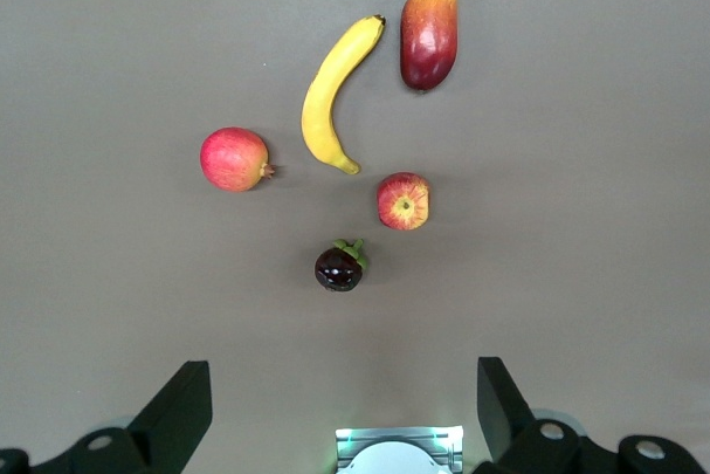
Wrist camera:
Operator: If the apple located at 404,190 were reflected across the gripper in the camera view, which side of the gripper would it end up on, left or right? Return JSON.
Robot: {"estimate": "left"}
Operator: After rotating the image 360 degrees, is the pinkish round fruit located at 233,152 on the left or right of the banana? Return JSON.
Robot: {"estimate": "left"}
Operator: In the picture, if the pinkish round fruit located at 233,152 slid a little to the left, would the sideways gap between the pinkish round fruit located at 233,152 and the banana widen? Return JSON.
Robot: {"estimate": "yes"}
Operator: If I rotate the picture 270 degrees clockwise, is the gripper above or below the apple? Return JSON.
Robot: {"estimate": "below"}
